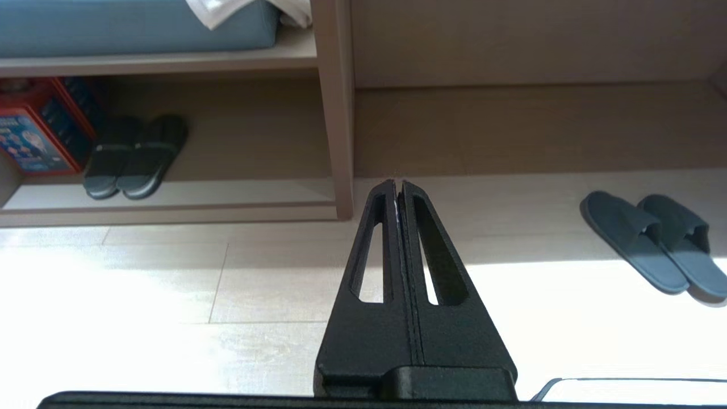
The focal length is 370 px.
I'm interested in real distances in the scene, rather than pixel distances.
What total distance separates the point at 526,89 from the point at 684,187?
51.0 centimetres

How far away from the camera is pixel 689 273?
77.0 cm

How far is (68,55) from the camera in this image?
582mm

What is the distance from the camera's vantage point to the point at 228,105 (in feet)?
3.494

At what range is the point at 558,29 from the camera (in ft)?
3.483

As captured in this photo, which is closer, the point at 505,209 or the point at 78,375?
the point at 78,375

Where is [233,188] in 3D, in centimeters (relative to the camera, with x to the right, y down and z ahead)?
(-31.5, -4.2, 87.6)

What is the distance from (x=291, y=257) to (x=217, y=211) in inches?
8.10

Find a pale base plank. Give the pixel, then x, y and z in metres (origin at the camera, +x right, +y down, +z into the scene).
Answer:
[238, 190], at (-0.300, -0.038, 0.873)

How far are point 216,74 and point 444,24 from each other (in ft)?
2.263

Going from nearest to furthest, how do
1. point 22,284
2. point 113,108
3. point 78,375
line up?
1. point 78,375
2. point 22,284
3. point 113,108

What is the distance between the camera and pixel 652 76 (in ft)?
3.851

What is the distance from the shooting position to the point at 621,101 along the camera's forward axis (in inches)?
44.85

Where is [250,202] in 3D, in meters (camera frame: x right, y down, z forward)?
(-0.265, -0.010, 0.852)

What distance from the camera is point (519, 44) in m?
1.096

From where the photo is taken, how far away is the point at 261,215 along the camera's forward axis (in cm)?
87.9

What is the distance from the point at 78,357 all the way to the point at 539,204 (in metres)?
1.059

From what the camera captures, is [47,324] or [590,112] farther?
[590,112]
